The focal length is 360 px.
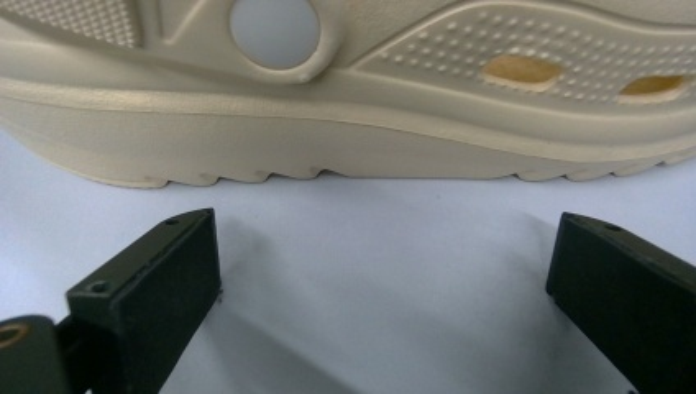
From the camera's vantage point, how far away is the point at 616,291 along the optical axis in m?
0.072

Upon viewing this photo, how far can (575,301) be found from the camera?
0.275 ft

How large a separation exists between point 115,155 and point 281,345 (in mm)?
81

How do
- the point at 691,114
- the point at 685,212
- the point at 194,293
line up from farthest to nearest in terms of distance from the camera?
the point at 685,212 > the point at 691,114 > the point at 194,293

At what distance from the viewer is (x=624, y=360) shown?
0.232ft

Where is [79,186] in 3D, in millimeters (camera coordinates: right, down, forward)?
(-102, -4, 135)

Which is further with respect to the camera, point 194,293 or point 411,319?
point 411,319

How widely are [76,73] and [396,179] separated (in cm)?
10.2

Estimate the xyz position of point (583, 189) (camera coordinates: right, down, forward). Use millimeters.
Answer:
(91, -3, 136)

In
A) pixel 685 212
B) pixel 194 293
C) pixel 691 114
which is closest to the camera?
pixel 194 293

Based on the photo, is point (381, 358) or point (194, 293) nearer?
point (194, 293)

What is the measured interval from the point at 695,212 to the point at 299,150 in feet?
0.481

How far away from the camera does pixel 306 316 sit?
0.114 m

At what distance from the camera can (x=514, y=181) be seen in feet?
0.451

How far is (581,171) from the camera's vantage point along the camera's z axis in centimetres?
12.8

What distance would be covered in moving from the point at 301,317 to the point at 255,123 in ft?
0.203

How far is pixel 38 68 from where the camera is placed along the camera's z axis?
0.288 feet

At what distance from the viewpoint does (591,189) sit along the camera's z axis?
0.446ft

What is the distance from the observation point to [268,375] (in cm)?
10.6

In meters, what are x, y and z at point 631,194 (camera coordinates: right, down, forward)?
(0.108, -0.001, 0.135)

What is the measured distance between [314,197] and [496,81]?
0.238ft

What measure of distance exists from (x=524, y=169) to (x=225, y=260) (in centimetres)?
10.9

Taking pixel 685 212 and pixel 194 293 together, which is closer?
pixel 194 293
